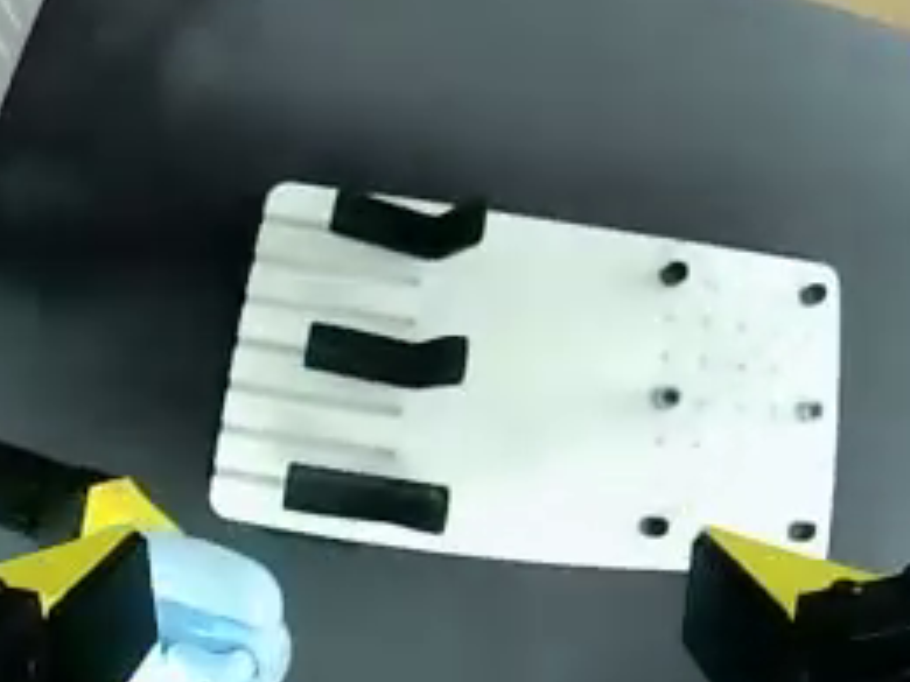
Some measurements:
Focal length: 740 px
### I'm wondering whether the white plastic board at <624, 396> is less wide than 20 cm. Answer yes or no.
yes

